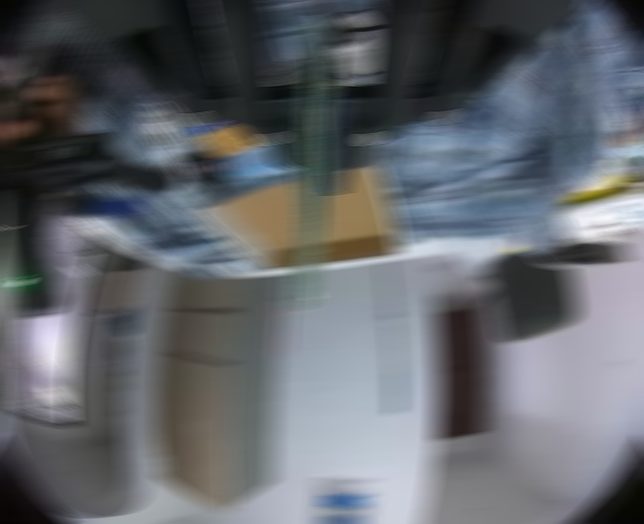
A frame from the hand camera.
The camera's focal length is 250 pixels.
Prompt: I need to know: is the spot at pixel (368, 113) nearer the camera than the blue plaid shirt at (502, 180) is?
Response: yes

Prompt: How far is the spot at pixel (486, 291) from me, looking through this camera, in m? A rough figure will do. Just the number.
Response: 2.89

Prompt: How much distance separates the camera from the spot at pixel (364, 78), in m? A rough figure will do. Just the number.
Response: 0.17

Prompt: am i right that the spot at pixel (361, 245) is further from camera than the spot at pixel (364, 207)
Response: yes

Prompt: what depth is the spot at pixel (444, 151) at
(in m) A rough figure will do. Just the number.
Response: 0.24

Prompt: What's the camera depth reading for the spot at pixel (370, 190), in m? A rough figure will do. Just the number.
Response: 0.30

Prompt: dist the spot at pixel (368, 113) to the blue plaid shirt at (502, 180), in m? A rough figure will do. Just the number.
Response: 0.25

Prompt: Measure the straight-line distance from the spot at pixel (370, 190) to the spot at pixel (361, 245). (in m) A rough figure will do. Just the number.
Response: 0.12

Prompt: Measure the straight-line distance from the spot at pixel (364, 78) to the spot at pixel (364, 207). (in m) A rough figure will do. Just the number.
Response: 0.18

